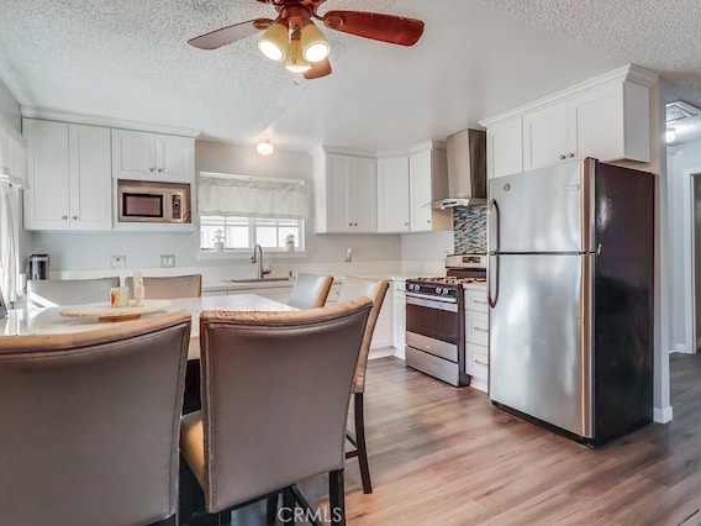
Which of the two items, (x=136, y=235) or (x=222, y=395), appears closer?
(x=222, y=395)

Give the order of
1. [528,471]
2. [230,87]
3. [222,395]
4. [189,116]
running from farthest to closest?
[189,116] > [230,87] > [528,471] > [222,395]

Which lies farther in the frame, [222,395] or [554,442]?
[554,442]

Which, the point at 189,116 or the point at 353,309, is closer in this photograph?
the point at 353,309

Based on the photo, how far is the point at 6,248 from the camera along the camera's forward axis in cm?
279

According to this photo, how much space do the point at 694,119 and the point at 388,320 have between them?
127 inches

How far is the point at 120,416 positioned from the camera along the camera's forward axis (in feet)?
3.02

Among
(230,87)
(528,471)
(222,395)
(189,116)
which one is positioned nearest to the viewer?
(222,395)

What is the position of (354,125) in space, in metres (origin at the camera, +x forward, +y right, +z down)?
(3.64, 0.04, -1.23)

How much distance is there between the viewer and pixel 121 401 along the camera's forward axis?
91cm

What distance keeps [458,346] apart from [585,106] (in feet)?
6.51

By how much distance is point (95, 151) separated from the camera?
3438mm

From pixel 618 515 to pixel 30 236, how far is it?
14.2 ft

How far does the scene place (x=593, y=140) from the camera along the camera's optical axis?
8.76 ft

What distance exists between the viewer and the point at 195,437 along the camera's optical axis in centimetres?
128

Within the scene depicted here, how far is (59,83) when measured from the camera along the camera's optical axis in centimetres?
271

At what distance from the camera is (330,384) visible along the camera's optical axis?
1.21 m

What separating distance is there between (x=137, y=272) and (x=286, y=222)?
272cm

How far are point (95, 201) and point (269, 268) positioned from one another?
1.64 meters

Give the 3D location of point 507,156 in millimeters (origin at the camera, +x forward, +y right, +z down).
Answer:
(3319, 1303, -882)

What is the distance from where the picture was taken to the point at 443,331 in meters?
3.47

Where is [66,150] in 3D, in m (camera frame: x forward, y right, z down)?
(3.34, -2.25, -0.90)

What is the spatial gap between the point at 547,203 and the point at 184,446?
2.28m
